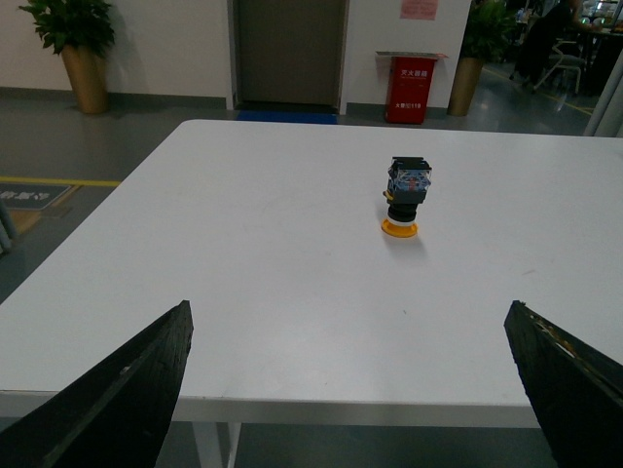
**Question:** State the lateral offset of the yellow button located at (406,198) with respect to the gripper tips. Tell me briefly.
**Answer:** Looks like 8.6 cm to the right.

**Question:** How far forward is the yellow button located at (406,198), measured from the fingertips along where the gripper points? Tell me briefly.
**Answer:** Close to 27.9 cm.

